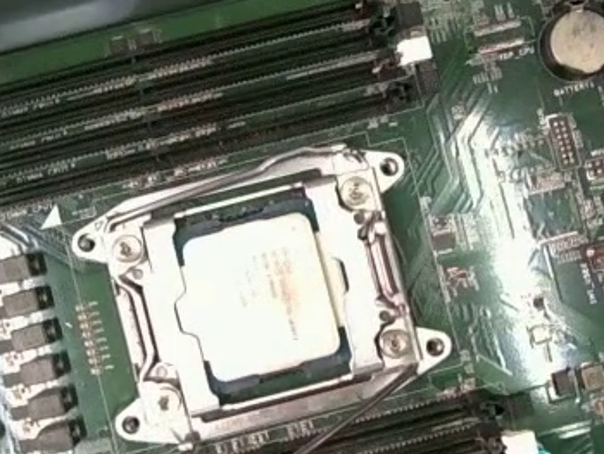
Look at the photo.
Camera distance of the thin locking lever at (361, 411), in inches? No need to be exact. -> roughly 8 in
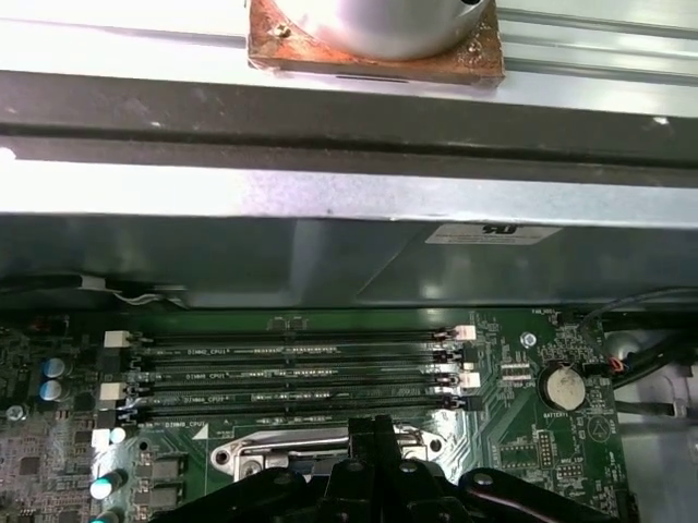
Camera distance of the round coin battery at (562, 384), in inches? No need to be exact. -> roughly 8 in
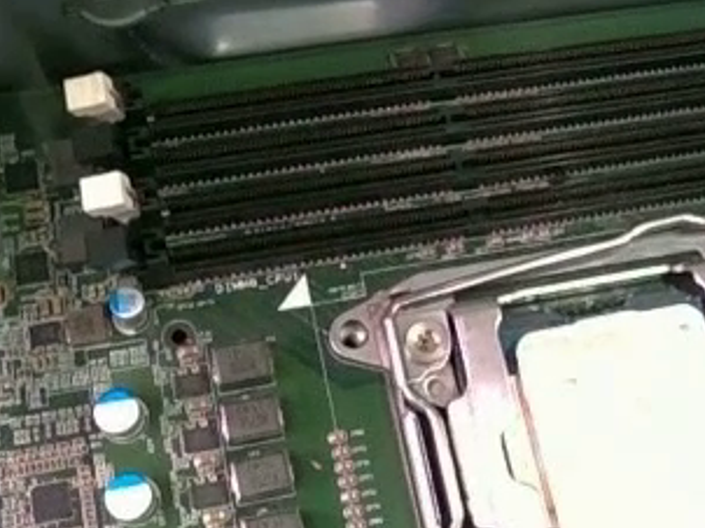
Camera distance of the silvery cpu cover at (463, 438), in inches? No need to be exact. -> roughly 7 in
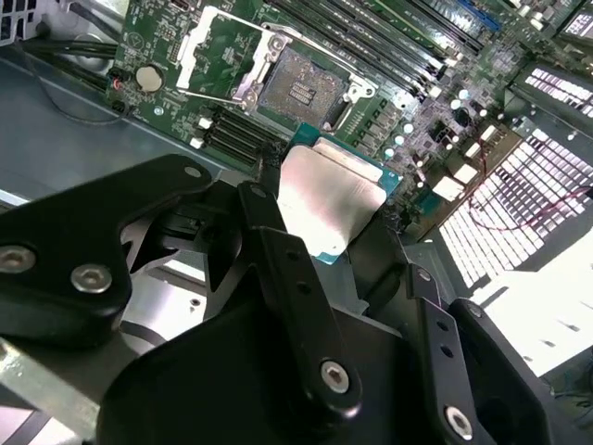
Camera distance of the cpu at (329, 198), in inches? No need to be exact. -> roughly 6 in
